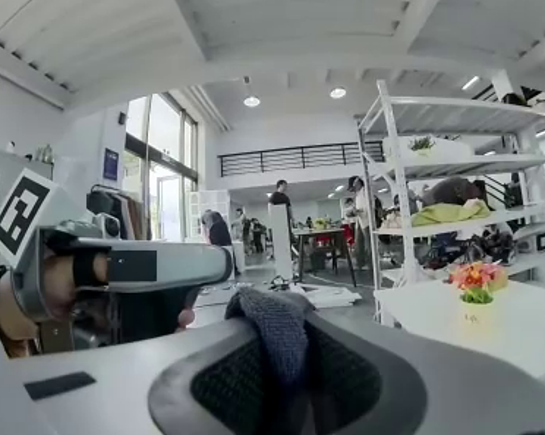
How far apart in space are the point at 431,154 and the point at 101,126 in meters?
4.14

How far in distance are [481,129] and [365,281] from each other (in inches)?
89.43

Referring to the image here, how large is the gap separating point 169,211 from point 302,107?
5470 mm

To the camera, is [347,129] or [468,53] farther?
[347,129]

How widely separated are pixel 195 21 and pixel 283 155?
18.719 ft

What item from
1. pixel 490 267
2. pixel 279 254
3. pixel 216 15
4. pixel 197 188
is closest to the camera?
pixel 490 267

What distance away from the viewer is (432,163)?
3.718 feet

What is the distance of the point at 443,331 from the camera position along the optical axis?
519mm

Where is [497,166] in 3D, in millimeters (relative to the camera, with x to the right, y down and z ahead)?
(1906, -411, 1304)

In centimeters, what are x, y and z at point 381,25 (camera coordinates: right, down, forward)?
(101.5, -184.2, 152.2)

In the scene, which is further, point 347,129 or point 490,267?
point 347,129

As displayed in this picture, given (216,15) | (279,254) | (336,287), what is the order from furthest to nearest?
(279,254), (336,287), (216,15)

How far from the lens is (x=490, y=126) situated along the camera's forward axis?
1.46 m

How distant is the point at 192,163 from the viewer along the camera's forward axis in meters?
6.60

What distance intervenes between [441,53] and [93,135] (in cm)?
460.4

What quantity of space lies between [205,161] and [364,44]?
5.80 m

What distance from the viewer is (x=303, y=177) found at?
7.01m

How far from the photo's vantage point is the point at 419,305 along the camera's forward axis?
747 millimetres

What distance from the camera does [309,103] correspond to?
706.0 cm

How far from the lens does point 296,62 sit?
179.4 centimetres

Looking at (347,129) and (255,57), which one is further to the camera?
(347,129)

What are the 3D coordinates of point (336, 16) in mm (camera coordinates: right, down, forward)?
(539, -1807, 1486)

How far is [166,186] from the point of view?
5.80 m
